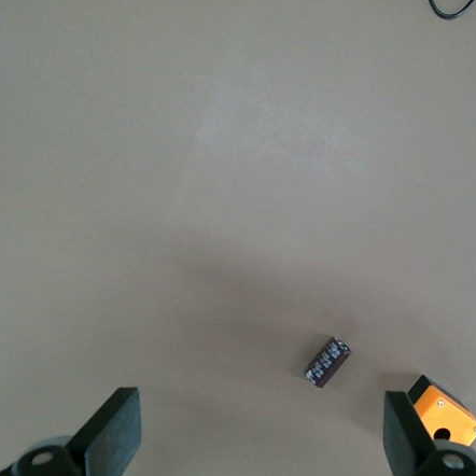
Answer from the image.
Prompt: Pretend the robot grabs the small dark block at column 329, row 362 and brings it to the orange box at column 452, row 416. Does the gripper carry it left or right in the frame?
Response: Right.

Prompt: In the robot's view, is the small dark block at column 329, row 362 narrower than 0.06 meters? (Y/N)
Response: Y.

